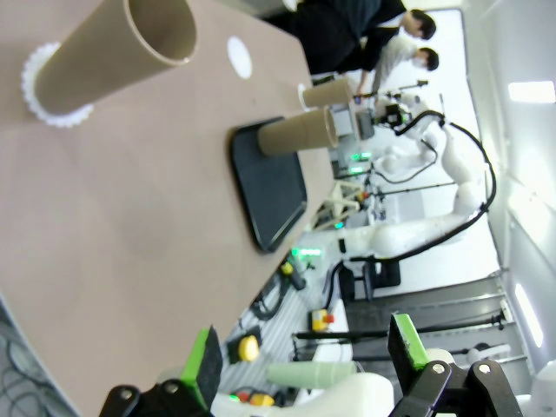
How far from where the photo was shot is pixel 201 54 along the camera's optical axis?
1.653 ft

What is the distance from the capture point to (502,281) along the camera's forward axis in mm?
3871

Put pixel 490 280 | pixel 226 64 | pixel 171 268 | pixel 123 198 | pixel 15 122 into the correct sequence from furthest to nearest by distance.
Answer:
pixel 490 280, pixel 226 64, pixel 171 268, pixel 123 198, pixel 15 122

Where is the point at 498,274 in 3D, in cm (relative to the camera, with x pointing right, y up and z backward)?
(333.8, -91.7, -392.1)

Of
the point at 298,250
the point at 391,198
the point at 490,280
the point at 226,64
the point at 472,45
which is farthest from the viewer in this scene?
the point at 490,280

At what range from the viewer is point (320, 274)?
122.7 centimetres

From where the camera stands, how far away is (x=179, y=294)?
0.407 m

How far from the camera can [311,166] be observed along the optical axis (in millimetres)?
1013

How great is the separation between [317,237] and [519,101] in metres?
3.461

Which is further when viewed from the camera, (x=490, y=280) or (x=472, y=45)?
(x=490, y=280)

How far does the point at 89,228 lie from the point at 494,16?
170.65 inches

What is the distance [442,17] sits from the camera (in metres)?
2.923

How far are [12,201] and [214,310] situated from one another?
334mm

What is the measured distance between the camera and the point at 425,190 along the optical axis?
2.684 meters

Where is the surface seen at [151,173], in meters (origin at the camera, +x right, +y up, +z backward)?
(-0.162, 0.052, -0.384)

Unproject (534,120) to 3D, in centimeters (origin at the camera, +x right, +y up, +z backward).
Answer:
(286.9, 104.0, -258.2)

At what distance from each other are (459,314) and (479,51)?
136.30 inches

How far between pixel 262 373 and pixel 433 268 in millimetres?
3633

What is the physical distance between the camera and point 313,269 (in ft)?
3.917

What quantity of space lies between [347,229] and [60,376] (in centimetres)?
106.7

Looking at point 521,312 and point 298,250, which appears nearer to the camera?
point 298,250

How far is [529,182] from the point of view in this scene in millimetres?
2994

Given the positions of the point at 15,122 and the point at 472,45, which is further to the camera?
the point at 472,45
